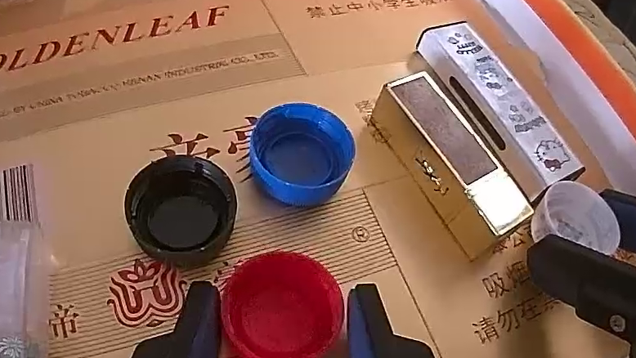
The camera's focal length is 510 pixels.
When passing the black cap @ [181, 210] over to the round red plastic bottle cap @ [283, 316], does the object travel rightward in the photo?
yes
To nest the round red plastic bottle cap @ [283, 316] onto the black cap @ [181, 210], which horizontal direction must the round red plastic bottle cap @ [283, 316] move as the camera sees it: right or left?
left
Suppose the wrist-camera picture is spun 180 degrees. Of the round red plastic bottle cap @ [283, 316] or the black cap @ [181, 210], which ends up closer to the image's top?
the round red plastic bottle cap
